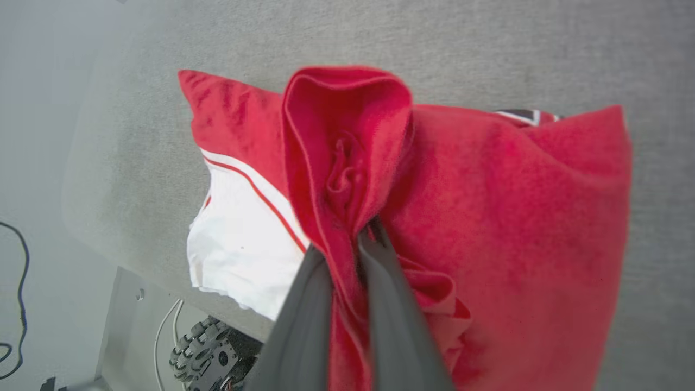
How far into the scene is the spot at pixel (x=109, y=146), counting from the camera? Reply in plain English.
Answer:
From the lens, the spot at pixel (x=109, y=146) is about 35.6cm away.
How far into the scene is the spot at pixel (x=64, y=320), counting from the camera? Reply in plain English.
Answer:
From the lens, the spot at pixel (x=64, y=320) is about 70.3cm away.
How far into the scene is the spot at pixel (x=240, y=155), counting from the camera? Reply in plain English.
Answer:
From the lens, the spot at pixel (x=240, y=155) is about 19.0cm away.
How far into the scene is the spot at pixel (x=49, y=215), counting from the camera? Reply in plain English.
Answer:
From the lens, the spot at pixel (x=49, y=215) is about 64.7cm away.
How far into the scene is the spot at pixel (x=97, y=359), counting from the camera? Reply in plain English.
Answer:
From the lens, the spot at pixel (x=97, y=359) is about 79.1cm away.
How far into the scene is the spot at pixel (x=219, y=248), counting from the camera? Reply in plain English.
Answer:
From the lens, the spot at pixel (x=219, y=248) is about 21.1cm away.
